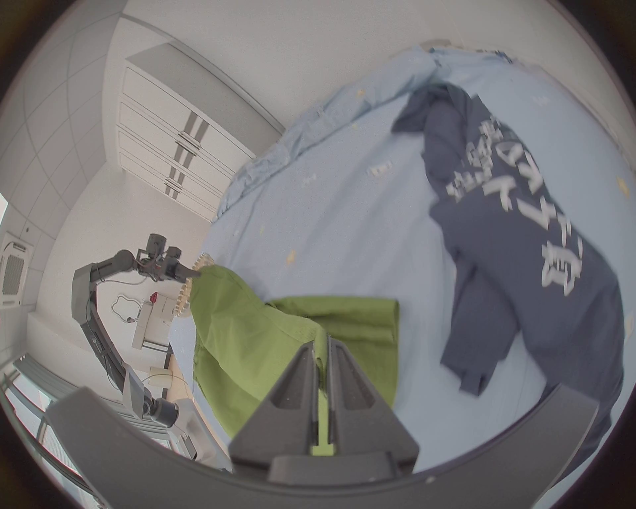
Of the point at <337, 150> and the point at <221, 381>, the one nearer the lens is the point at <221, 381>.
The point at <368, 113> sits four hundred twenty-five millimetres from the camera.
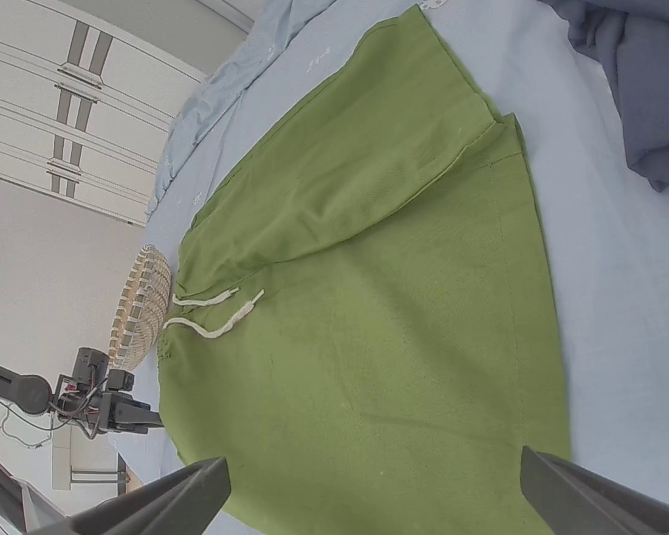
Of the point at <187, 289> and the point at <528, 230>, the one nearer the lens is the point at <528, 230>.
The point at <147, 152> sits one thousand six hundred forty-seven millimetres from the camera.
